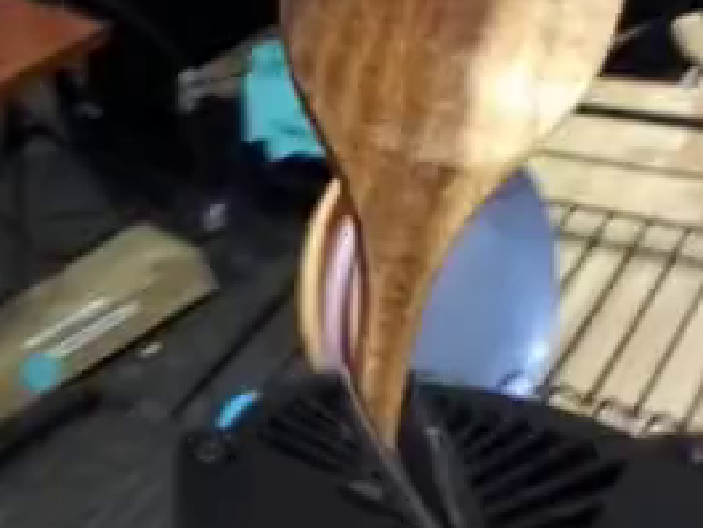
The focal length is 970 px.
<question>Of the spot at pixel column 88, row 179 and the spot at pixel column 476, row 226, which one is farther from the camera?</question>
<answer>The spot at pixel column 88, row 179, by depth.</answer>
<question>In this picture, how far from the camera is the spot at pixel column 147, row 338?</question>
<answer>Looks like 1.99 m.</answer>
<question>Estimate the distance from the camera to the spot at pixel column 96, row 468.</question>
<answer>Estimated at 1.71 m.</answer>
<question>Estimate depth: the spot at pixel column 126, row 197.</question>
<answer>2.48 m, roughly.</answer>
<question>How far is the spot at pixel column 126, row 197 located from the spot at pixel column 147, row 338?</question>
<answer>That's roughly 0.61 m.</answer>
<question>Which lies at a shorter distance from the camera: the spot at pixel column 88, row 420 or the spot at pixel column 521, row 253?</question>
<answer>The spot at pixel column 521, row 253, by the look of it.</answer>
